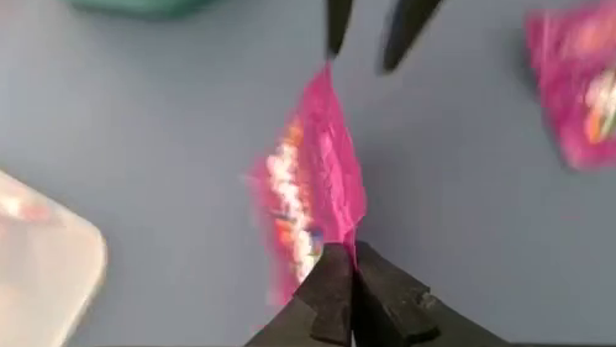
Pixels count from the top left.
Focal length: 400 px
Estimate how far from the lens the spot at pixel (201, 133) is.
0.210 m
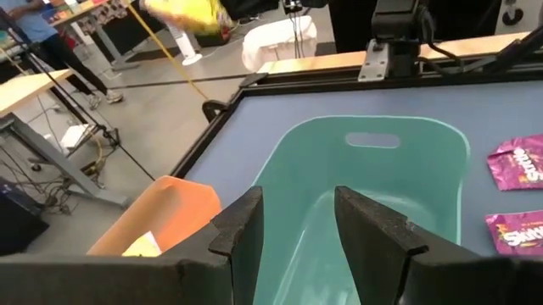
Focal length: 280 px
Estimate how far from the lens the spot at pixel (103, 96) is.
3.627 m
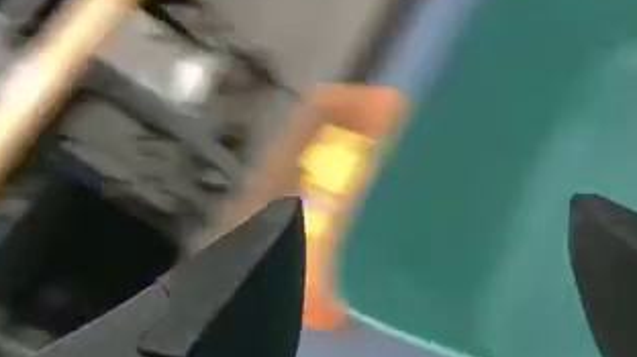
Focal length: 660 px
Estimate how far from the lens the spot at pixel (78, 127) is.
2.901 m
